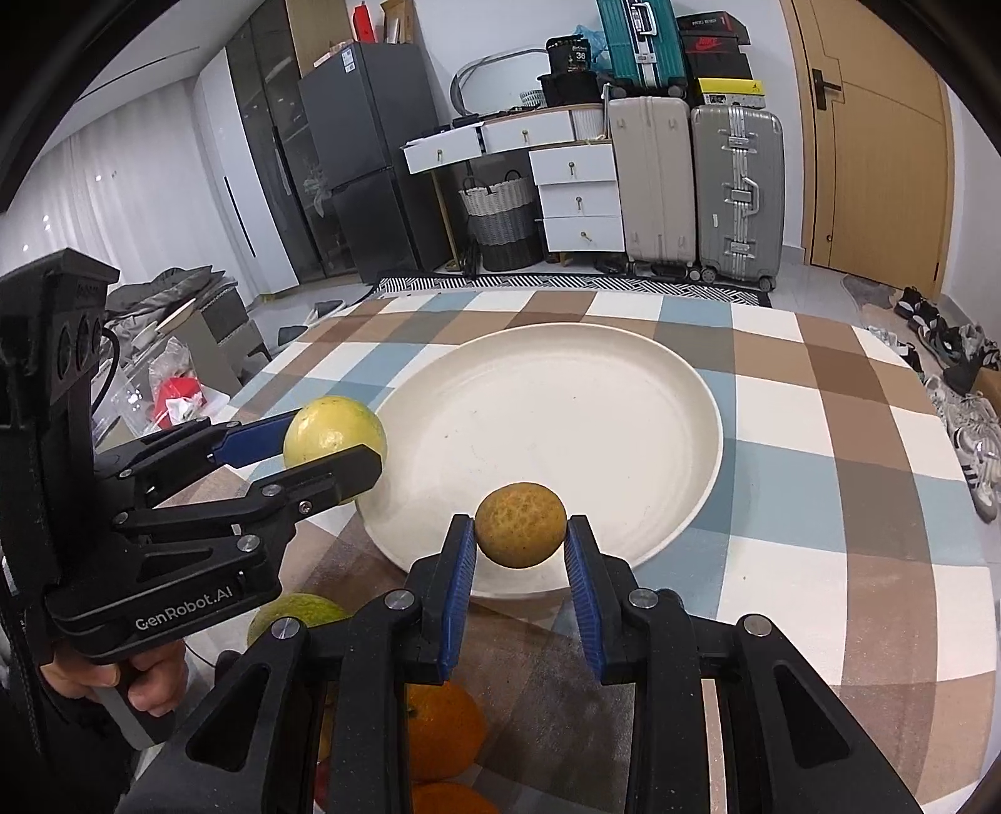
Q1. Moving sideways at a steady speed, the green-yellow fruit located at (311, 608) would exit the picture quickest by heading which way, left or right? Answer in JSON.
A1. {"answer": "left"}

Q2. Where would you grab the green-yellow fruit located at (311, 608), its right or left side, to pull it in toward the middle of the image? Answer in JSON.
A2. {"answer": "right"}

